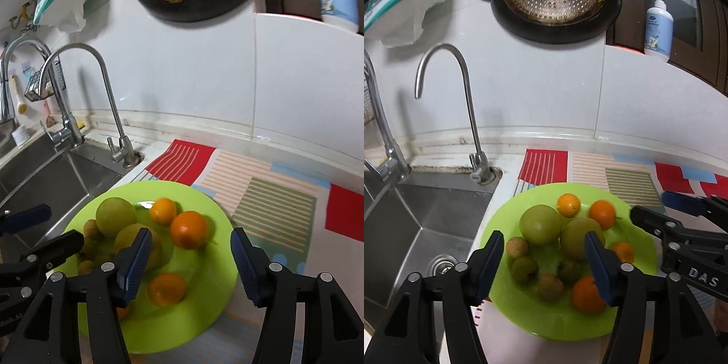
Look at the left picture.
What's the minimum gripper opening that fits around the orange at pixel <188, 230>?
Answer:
4.1 centimeters
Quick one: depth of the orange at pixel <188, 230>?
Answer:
17.3 centimeters
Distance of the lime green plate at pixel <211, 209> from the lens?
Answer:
21.6 centimeters
